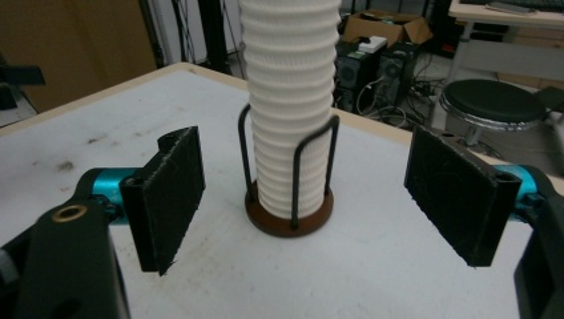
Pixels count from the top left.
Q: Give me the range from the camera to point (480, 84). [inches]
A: Approximately 43.1 inches.
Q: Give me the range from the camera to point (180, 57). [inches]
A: Approximately 80.2 inches.
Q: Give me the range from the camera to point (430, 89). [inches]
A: Approximately 75.1 inches.
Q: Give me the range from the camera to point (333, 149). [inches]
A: Approximately 12.2 inches.
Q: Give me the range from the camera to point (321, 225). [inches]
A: Approximately 12.6 inches.
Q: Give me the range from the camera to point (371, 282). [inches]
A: Approximately 10.8 inches.
